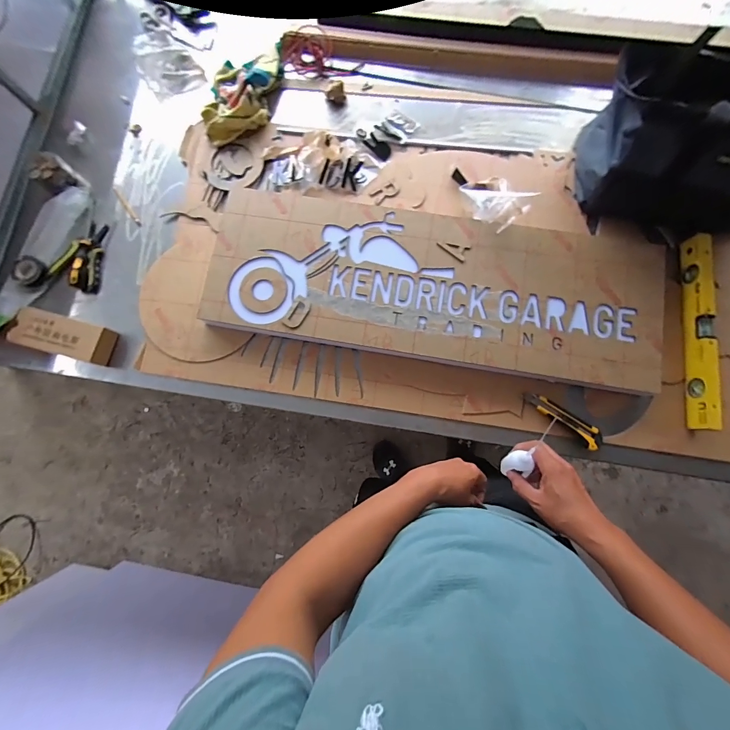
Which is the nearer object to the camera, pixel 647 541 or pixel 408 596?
pixel 408 596

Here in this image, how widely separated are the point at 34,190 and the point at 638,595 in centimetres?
139.8

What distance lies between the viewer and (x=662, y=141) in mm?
606

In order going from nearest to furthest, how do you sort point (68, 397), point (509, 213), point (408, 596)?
point (408, 596) → point (509, 213) → point (68, 397)

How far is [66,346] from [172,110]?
0.630 meters

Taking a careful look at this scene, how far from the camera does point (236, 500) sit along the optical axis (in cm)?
142.6

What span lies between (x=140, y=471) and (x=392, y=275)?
1344mm

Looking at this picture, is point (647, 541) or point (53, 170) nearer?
point (53, 170)

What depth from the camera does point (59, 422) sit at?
1.483m

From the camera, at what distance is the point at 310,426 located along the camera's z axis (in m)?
1.449

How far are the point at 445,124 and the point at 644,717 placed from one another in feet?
3.271

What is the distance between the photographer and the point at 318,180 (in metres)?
0.800

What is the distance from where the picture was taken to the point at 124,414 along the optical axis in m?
1.494

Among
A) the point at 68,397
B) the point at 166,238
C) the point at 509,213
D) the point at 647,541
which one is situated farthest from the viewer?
the point at 68,397

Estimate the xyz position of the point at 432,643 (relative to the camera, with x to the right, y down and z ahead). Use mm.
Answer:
(48, 198, 251)

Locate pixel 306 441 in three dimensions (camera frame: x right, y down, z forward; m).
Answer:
(-0.239, 0.314, 1.445)

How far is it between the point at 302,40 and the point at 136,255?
25.67 inches

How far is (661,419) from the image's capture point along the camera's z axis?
693 millimetres

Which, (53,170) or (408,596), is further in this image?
(53,170)

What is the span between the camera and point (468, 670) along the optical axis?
0.738 ft

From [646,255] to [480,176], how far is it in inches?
14.87

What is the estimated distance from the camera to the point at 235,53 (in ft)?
2.960

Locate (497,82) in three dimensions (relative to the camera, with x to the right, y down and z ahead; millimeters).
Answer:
(319, -683, 852)
